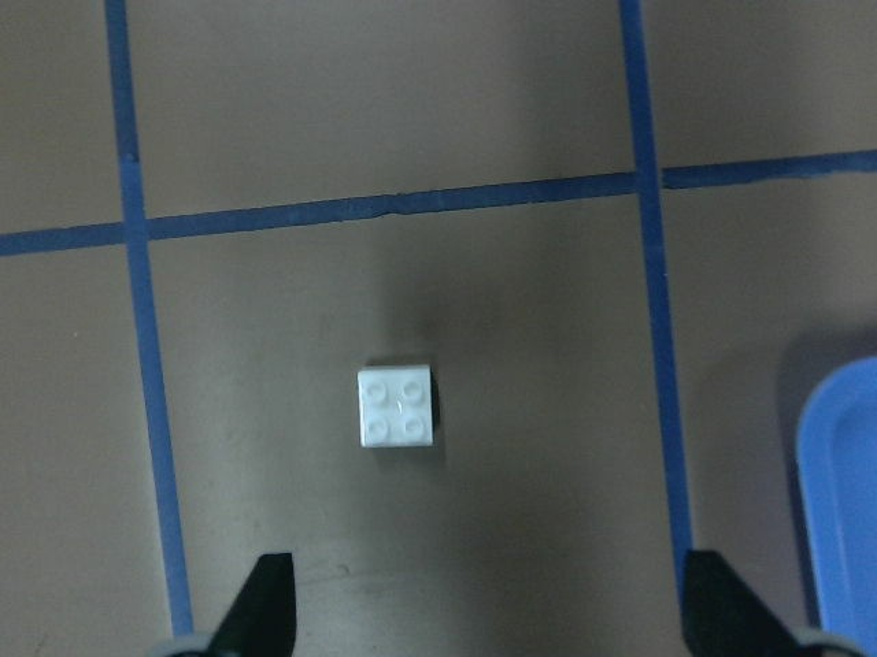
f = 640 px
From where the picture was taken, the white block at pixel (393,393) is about 28.1 cm away.
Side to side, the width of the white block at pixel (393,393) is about 3.1 cm.
